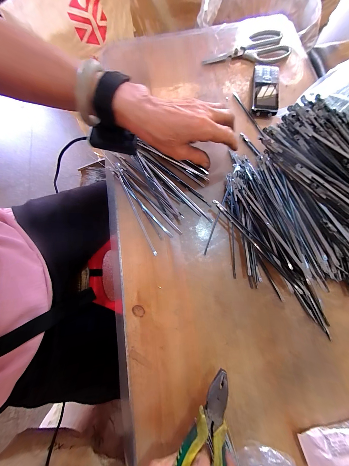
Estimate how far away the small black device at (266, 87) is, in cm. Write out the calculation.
Opposite edges: (266, 65), (265, 115)
Real size across the line of sight ≈ 10.6 cm
Size in the image = √((266 − 265)² + (115 − 65)²) = 50 px
Focal length ≈ 160 px
Depth = focal length × real size ÷ size in the image = 160 × 10.6 ÷ 50 = 33.9 cm
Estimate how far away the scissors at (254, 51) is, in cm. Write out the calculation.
Opposite edges: (203, 60), (284, 60)
Real size across the line of sight ≈ 18.8 cm
Size in the image = 284 − 203 = 81 px
Depth = focal length × real size ÷ size in the image = 160 × 18.8 ÷ 81 = 37.1 cm
